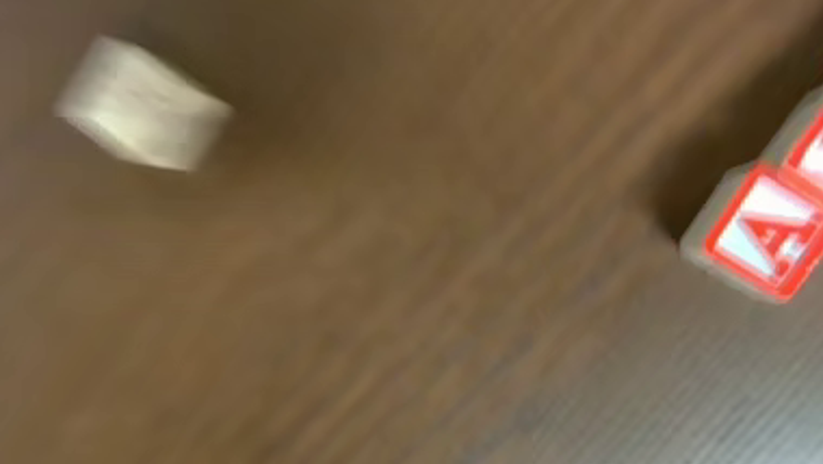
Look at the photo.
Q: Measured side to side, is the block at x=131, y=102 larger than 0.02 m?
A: Yes
